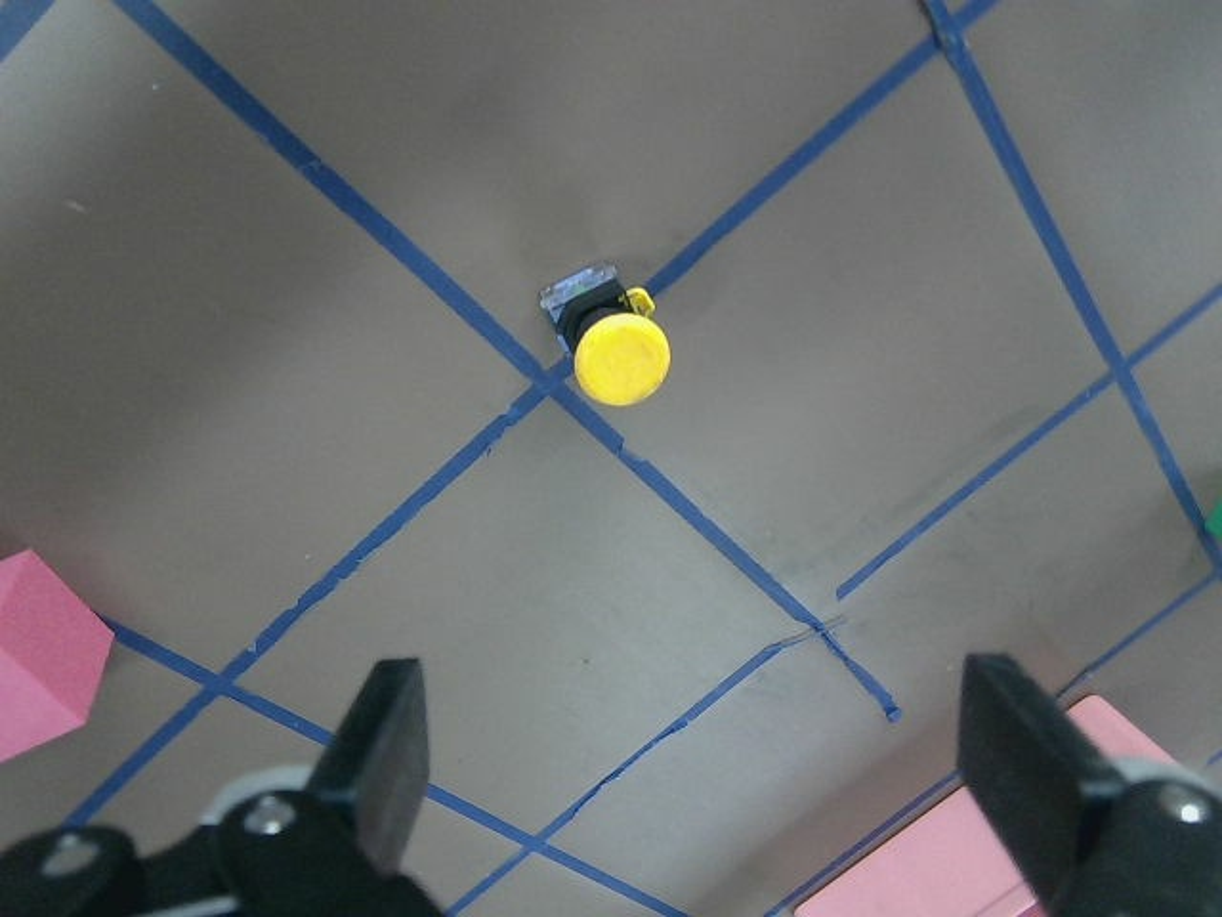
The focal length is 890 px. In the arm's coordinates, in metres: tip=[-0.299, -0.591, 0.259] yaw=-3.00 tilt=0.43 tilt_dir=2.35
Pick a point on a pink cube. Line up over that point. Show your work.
Pink cube: pixel (52, 640)
Spot straight below the gripper: (496, 229)
Offset right in the image: about -0.213 m
Offset up in the image: about -0.147 m
Image right, in the arm's axes = (cos(yaw), sin(yaw)) = (cos(-3.00), sin(-3.00)) = (-0.990, -0.141)
Image up, in the arm's axes = (-sin(yaw), cos(yaw)) = (0.141, -0.990)
Move = offset right * image right + offset up * image up = -0.213 * (-0.990, -0.141) + (-0.147) * (0.141, -0.990) = (0.190, 0.176) m
Target = tip + move = (-0.299, -0.591) + (0.190, 0.176) = (-0.109, -0.415) m
Distance to move = sqrt(0.190^2 + 0.176^2) = 0.259 m
Lined up before moving (within 0.02 m)? 0.259 >= 0.02, so no
